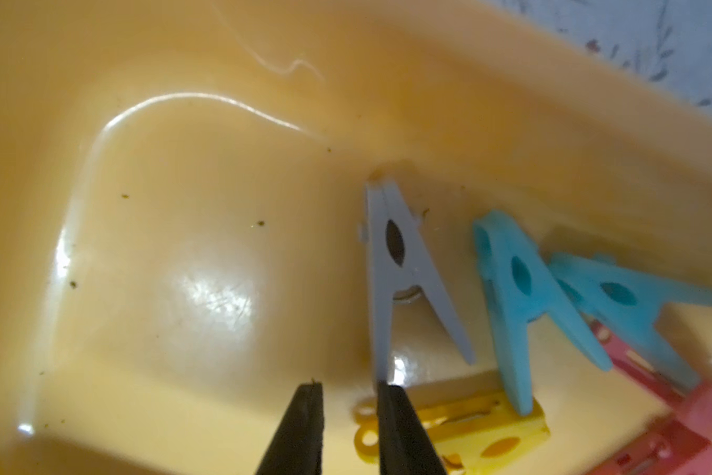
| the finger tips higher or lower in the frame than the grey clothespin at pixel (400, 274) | lower |
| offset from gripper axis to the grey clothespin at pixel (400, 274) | right: 1.4 cm and up: 2.5 cm |
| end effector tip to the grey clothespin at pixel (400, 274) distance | 3.6 cm |
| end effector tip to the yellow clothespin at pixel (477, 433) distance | 3.8 cm |
